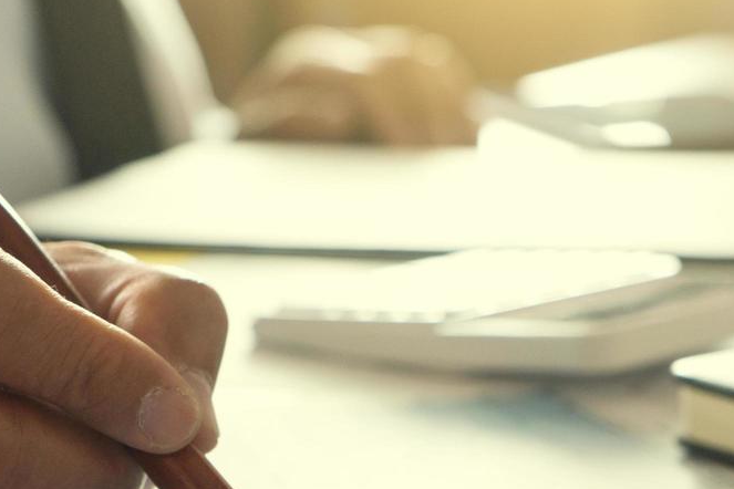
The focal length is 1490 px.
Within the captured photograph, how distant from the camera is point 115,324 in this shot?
0.42m

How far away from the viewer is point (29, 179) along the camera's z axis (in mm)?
1025

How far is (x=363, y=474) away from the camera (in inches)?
20.3

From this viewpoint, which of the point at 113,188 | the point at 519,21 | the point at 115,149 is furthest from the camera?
the point at 519,21

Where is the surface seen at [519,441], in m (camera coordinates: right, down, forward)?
(0.06, 0.07, 0.55)

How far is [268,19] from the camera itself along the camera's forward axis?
2877 mm

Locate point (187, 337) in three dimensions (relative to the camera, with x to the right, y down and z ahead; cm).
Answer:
(-5, 3, 42)

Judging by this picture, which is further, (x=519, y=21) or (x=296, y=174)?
(x=519, y=21)

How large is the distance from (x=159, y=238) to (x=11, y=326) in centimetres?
40

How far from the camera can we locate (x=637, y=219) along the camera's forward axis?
0.79 m

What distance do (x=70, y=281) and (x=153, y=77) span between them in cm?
86

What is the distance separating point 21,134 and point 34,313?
0.67 m

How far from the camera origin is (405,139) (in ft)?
4.05

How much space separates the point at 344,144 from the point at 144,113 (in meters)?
0.18

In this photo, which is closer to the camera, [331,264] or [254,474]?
[254,474]

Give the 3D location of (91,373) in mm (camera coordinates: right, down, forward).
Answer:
(-68, 32, 372)

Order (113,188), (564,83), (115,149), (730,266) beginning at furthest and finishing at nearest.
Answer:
(564,83), (115,149), (113,188), (730,266)

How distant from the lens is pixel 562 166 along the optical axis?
3.28 feet

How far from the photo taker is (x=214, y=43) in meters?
2.92

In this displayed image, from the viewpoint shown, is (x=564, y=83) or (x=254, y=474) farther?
(x=564, y=83)

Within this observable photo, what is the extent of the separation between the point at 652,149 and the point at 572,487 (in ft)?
1.84

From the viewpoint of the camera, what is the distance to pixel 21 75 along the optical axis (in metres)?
1.05

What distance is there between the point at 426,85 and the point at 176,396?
91 centimetres
